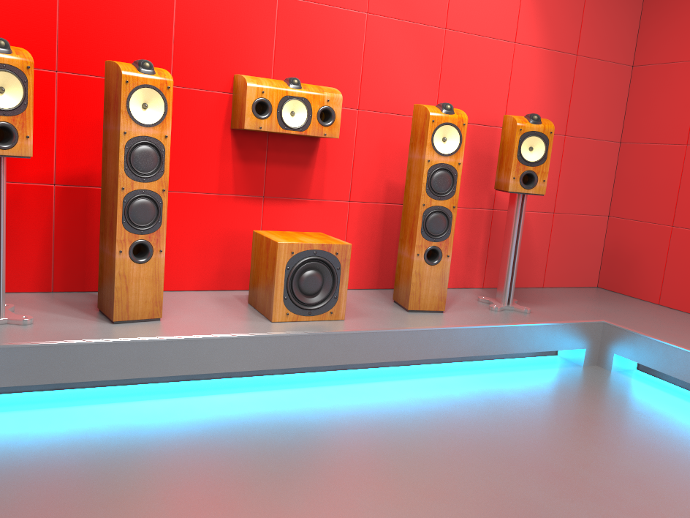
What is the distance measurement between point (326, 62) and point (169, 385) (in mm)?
1814

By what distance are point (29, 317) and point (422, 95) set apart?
234 cm

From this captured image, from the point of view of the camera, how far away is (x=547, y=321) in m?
3.38

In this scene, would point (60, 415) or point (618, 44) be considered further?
point (618, 44)

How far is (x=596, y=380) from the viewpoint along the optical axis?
10.8 feet

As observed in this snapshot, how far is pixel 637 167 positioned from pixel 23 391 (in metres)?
3.80

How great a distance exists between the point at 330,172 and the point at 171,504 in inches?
82.5

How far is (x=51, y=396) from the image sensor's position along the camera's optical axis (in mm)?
2463

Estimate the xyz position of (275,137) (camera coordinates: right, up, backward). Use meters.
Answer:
(-0.36, 0.62, -3.34)

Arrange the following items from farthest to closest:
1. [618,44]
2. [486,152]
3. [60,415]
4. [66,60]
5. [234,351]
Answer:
[618,44], [486,152], [66,60], [234,351], [60,415]

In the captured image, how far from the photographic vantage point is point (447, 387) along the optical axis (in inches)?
117

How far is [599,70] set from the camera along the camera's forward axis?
421cm

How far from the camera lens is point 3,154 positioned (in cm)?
234

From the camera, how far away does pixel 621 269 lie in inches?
173

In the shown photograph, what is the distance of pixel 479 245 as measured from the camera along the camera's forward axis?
13.3 feet

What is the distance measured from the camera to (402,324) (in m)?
3.04

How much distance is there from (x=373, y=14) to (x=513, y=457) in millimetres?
2349

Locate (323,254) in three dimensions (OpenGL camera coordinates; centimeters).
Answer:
(-10, 2, -290)

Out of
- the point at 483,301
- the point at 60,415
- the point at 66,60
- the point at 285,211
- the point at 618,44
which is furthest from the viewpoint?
the point at 618,44

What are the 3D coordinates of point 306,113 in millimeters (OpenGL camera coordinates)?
(-186, 705, -3149)

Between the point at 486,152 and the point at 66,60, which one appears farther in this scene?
the point at 486,152

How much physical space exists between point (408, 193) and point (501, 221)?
997 millimetres

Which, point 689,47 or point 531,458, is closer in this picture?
point 531,458
